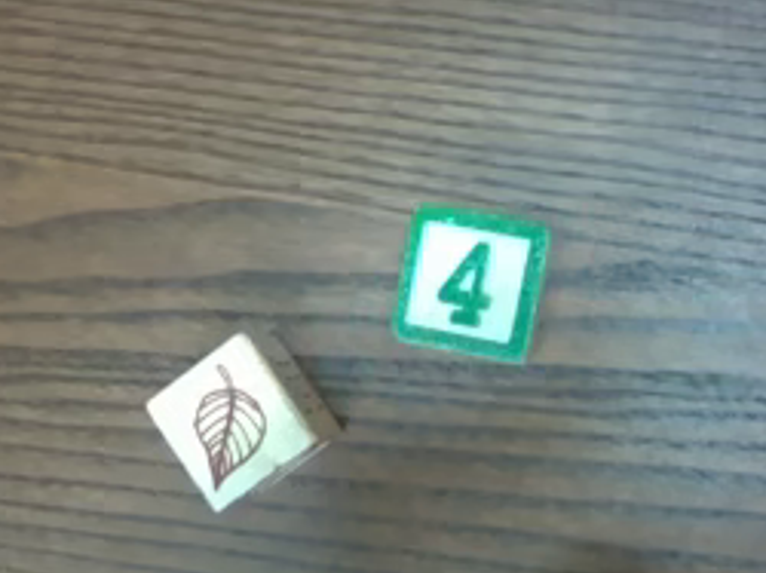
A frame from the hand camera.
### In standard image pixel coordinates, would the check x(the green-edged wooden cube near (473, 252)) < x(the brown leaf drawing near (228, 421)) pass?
No

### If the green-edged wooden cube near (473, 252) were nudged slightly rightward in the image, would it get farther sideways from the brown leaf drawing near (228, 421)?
Yes

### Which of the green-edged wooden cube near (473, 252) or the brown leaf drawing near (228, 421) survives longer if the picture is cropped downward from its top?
The brown leaf drawing

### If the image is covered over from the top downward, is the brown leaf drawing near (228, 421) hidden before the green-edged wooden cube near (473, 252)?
No

